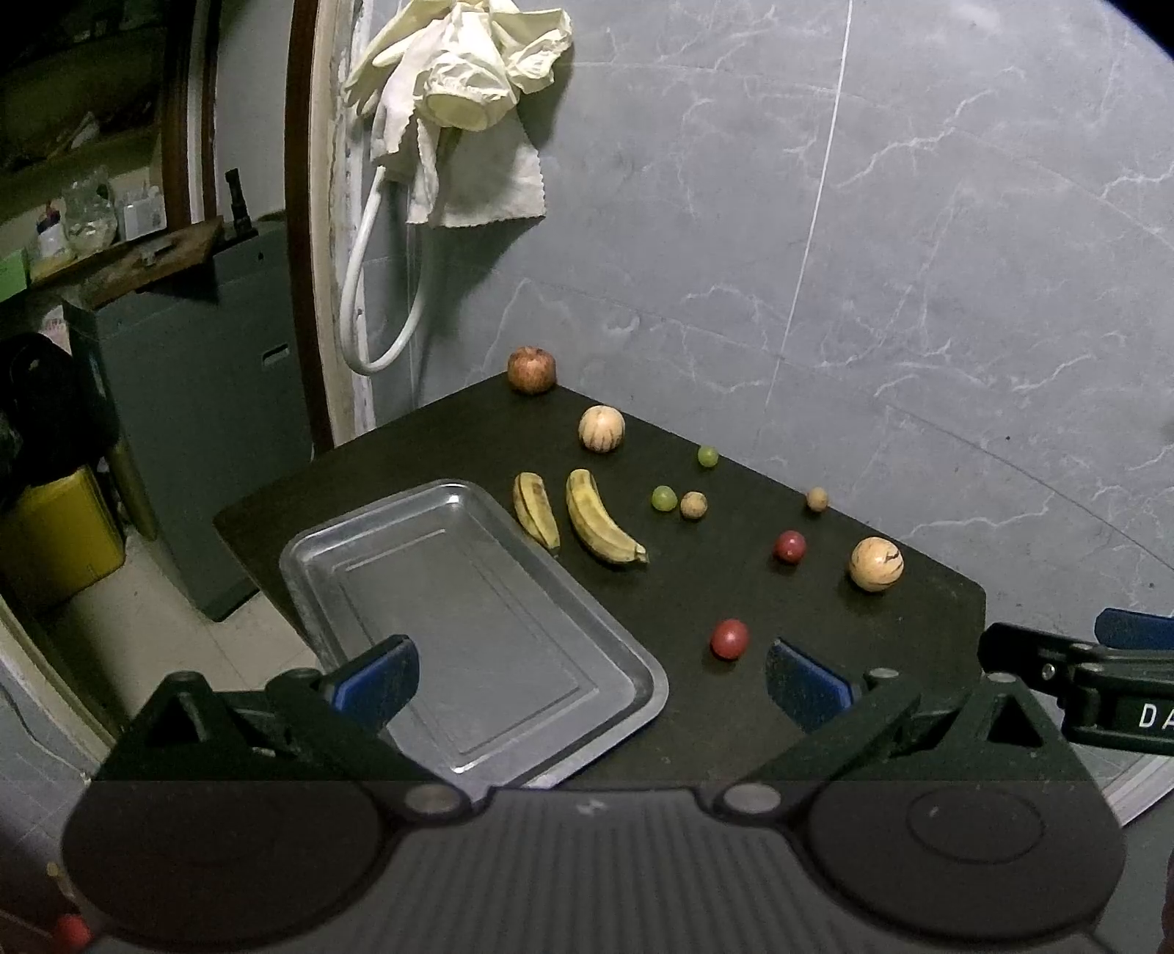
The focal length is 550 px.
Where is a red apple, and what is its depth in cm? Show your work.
Pixel: (532, 369)
Opposite edges: (531, 346), (531, 395)
Apparent size = 395 - 346 = 49 px
Physical size ~ 6.5 cm
Depth = focal length * physical size / apparent size = 550 * 6.5 / 49 = 73.0 cm
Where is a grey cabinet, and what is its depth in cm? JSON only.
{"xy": [192, 412], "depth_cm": 90.4}
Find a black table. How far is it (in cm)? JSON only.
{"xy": [733, 719], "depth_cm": 36.5}
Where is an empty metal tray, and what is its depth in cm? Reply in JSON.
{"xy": [410, 558], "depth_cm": 45.4}
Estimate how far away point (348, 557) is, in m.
0.44
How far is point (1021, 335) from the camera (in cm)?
37.8
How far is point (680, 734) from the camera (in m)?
0.35
